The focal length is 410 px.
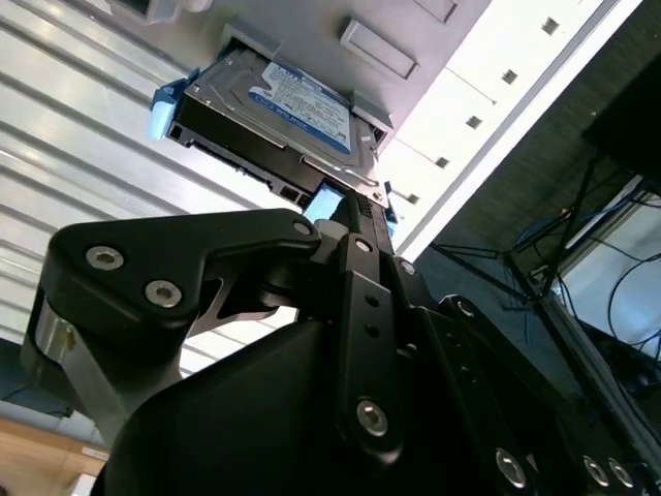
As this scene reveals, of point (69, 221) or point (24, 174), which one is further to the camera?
point (69, 221)

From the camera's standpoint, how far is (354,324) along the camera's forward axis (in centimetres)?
8.6

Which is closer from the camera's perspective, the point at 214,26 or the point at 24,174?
the point at 214,26

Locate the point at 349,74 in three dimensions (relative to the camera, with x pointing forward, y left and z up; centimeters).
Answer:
(29.2, -1.5, 12.2)

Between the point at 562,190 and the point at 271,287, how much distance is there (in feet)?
4.33

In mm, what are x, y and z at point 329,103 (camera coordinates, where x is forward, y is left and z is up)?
(261, 0, 90)

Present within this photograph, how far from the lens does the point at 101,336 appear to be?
0.07 m

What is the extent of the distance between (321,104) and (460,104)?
4.95 inches

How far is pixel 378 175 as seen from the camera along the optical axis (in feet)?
0.68

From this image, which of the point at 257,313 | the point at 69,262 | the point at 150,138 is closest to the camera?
the point at 69,262

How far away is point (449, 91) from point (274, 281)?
0.26 meters

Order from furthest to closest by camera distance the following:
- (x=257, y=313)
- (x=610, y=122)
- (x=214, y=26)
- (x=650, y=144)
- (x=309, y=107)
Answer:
(x=610, y=122) > (x=650, y=144) > (x=214, y=26) > (x=309, y=107) > (x=257, y=313)

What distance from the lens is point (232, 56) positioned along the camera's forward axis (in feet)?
0.74

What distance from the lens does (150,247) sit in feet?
0.28

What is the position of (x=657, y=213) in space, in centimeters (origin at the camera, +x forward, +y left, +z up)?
(111.7, -90.6, 8.6)

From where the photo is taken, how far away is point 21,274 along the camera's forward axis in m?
0.40

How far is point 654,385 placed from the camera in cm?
152.9

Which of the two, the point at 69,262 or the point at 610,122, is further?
the point at 610,122

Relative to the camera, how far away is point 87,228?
81 mm

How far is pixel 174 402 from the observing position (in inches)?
2.42

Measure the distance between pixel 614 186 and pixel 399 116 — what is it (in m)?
1.16

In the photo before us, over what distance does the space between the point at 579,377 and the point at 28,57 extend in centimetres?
114.9

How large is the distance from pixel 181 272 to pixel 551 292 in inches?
48.21
